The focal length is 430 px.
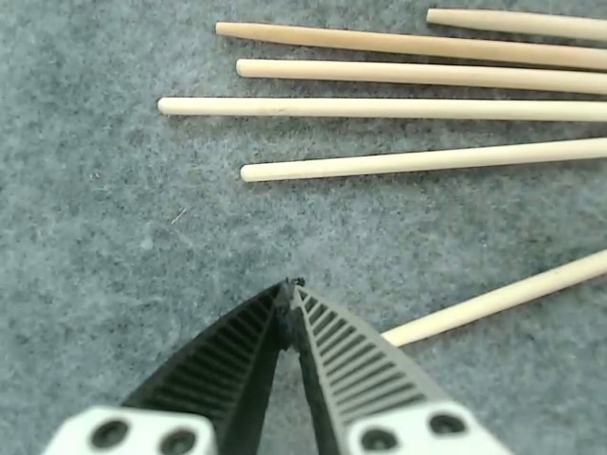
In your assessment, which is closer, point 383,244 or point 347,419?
point 347,419

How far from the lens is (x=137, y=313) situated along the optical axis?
145mm

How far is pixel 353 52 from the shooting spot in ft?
0.466

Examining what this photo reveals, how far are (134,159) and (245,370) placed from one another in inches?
3.54

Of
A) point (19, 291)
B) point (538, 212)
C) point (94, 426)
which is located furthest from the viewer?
point (19, 291)

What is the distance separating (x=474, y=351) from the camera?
13.0cm

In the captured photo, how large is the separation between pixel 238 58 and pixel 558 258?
12.1cm

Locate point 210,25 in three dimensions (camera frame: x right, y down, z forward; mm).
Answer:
(-32, -70, 149)

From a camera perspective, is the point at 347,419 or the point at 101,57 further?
the point at 101,57

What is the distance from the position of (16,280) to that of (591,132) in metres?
0.196

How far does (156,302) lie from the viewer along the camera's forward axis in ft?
0.474

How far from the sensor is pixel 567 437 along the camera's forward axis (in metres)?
0.124

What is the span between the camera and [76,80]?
0.155m

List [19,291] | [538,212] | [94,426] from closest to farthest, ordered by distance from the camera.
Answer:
[94,426] < [538,212] < [19,291]

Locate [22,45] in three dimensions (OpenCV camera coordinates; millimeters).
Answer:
(-105, -68, 160)

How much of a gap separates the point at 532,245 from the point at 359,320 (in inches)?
2.47

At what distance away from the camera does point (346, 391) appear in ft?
0.281

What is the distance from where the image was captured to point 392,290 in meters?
0.134

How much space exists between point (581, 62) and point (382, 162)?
0.067 m

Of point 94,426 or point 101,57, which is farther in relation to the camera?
point 101,57

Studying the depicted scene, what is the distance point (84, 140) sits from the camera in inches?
6.01

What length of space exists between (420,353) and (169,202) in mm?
96

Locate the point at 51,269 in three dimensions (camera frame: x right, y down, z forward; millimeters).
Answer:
(-88, 15, 150)
